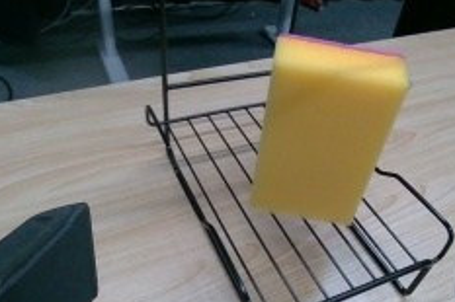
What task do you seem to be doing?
Handling a sponge at a rack
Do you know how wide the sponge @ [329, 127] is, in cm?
6.8cm.
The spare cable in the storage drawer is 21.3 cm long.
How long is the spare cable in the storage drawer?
The spare cable in the storage drawer is 21.3 cm long.
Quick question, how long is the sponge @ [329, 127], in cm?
10.9cm.
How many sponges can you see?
One sponge
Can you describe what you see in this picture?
A yellow sponge with a pinkish edge is at a black wire rack on a light wood-grain table, with a dark object at the lower left.
